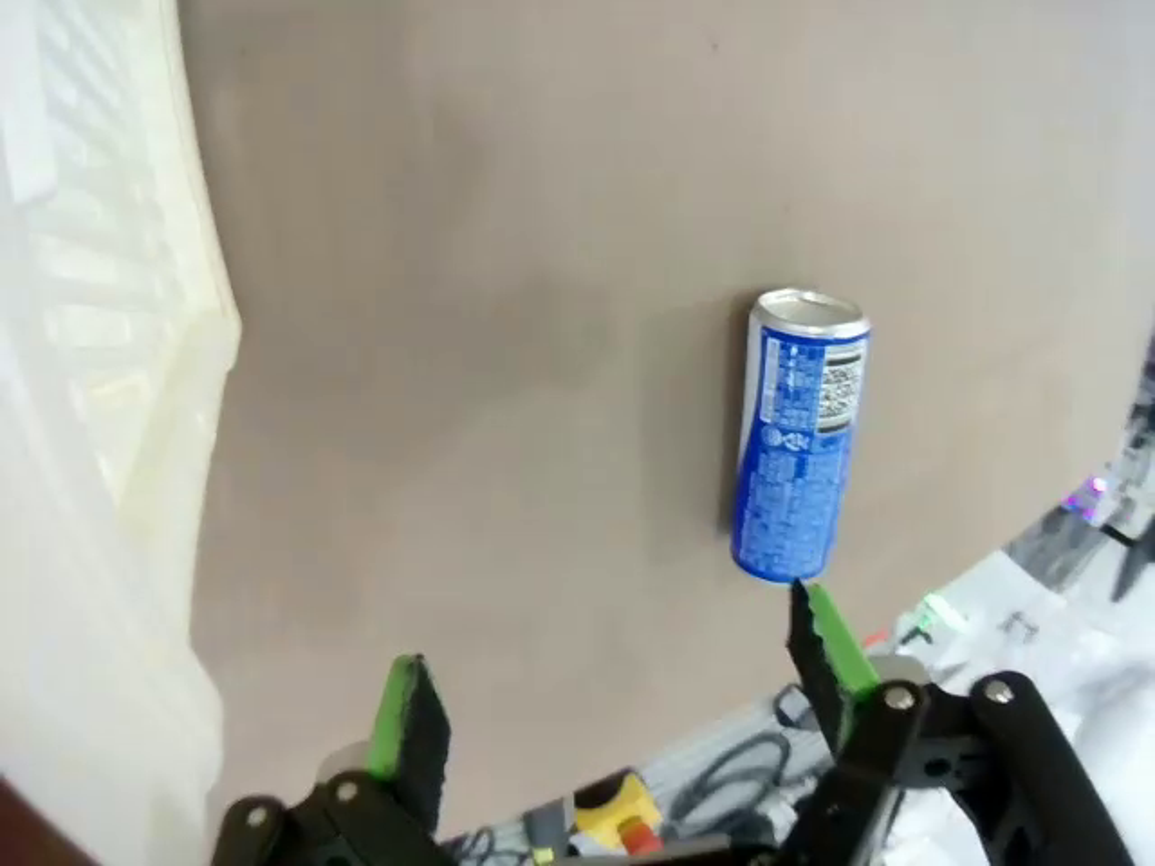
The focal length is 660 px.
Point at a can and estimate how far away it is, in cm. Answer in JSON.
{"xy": [807, 343], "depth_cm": 24.7}
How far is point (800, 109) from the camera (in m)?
0.24
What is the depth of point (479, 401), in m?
0.25
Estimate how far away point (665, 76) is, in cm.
21.4
